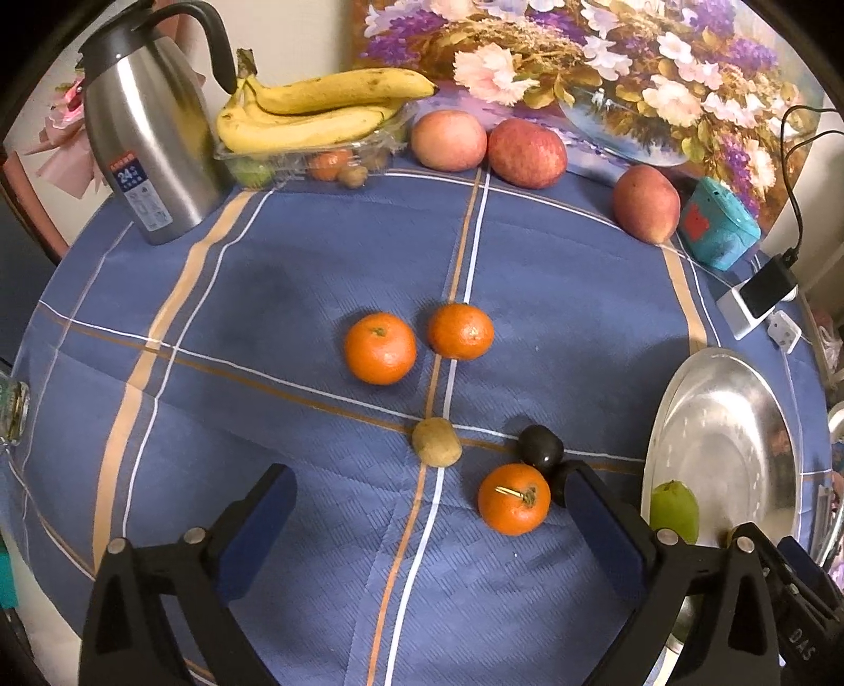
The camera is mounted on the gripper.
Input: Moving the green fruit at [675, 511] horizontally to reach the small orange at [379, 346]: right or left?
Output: left
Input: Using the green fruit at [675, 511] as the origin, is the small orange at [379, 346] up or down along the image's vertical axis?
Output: up
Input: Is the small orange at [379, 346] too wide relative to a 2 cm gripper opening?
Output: yep
